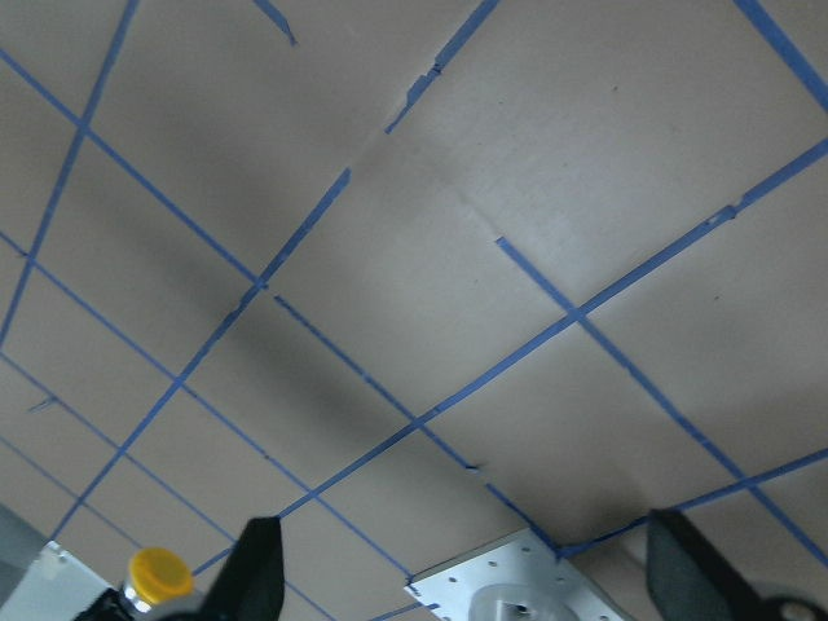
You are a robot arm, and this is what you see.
1. Hey, is the yellow cap at 158,569 within 17 centimetres of your fingertips right now? Reply YES or NO.
NO
